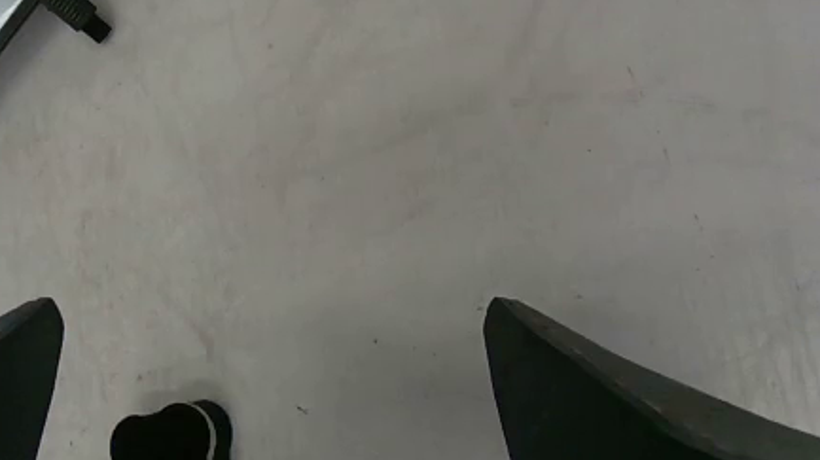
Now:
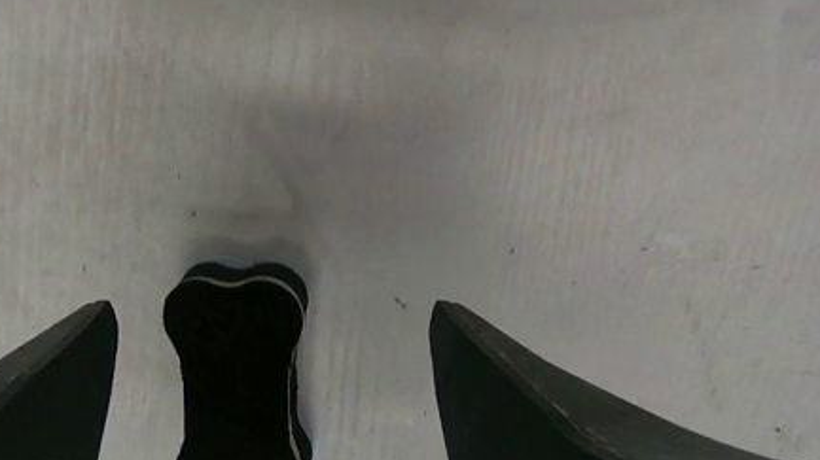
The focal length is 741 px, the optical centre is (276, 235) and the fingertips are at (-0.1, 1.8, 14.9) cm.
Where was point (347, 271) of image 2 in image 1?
[256, 394]
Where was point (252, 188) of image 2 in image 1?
[176, 345]
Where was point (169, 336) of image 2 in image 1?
out of view
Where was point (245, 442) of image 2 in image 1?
out of view
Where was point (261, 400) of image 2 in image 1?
out of view
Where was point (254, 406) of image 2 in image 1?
out of view
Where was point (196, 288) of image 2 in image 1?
[131, 421]
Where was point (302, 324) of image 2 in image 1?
[227, 446]
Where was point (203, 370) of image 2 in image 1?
out of view
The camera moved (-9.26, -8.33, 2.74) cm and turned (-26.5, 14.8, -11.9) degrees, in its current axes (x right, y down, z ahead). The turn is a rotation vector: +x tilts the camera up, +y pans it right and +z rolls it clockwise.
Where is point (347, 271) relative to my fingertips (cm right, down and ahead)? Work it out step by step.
Same point in image 1: (256, 394)
Lens distortion: small
Without the rotation = (256, 394) rotated by (26.5, -14.8, 11.9) degrees = (58, 15)
Disparity in x = 58 - 347 = -289 px
Pixels from centre = 58 - 276 = -218 px
Depth = (focal length * move right - pixels from centre * move ahead) / disparity = (741 * (-9.26) - (-218) * 2.74) / (-289) = (-6861.66 - (-597.32)) / (-289) = -6264.34 / (-289) = 21.7 cm
Right of the camera = (x - centre x) * depth / focal length = (347 - 276) * 21.7 / 741 = 2.1 cm
Down from the camera = (y - centre y) * depth / focal length = (271 - 235) * 21.7 / 741 = 1.1 cm
Offset = (right, down, depth) - fingertips = (2.1, 1.1, 21.7) - (-0.1, 1.8, 14.9) = (2.2, -0.7, 6.8) cm
Would the fingertips close on that exact spot? no
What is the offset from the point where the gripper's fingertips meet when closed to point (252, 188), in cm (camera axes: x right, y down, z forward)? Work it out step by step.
Same point in image 1: (176, 345)
Lens distortion: small
Without the rotation = (176, 345) rotated by (26.5, -14.8, 11.9) degrees = (-28, -60)
Disparity in x = -28 - 252 = -280 px
Pixels from centre = -28 - 276 = -304 px
Depth = (focal length * move right - pixels from centre * move ahead) / disparity = (741 * (-9.26) - (-304) * 2.74) / (-280) = (-6861.66 - (-832.96)) / (-280) = -6028.7 / (-280) = 21.5 cm
Right of the camera = (x - centre x) * depth / focal length = (252 - 276) * 21.5 / 741 = -0.7 cm
Down from the camera = (y - centre y) * depth / focal length = (188 - 235) * 21.5 / 741 = -1.4 cm
Offset = (right, down, depth) - fingertips = (-0.7, -1.4, 21.5) - (-0.1, 1.8, 14.9) = (-0.6, -3.2, 6.6) cm
Would the fingertips close on that exact spot? no
